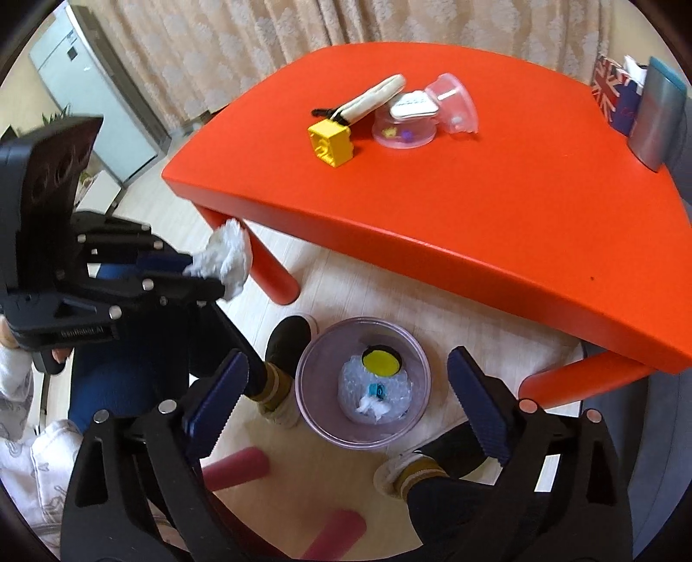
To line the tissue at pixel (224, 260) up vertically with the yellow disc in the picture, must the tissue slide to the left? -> No
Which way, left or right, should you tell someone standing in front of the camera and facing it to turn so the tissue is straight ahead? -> Right
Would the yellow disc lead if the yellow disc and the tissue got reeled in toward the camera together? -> No
